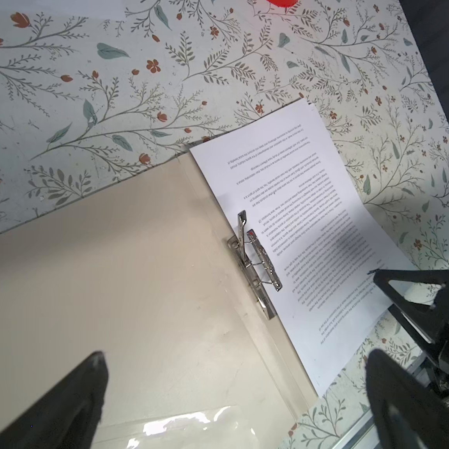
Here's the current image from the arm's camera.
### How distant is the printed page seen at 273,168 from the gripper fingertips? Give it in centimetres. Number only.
28.0

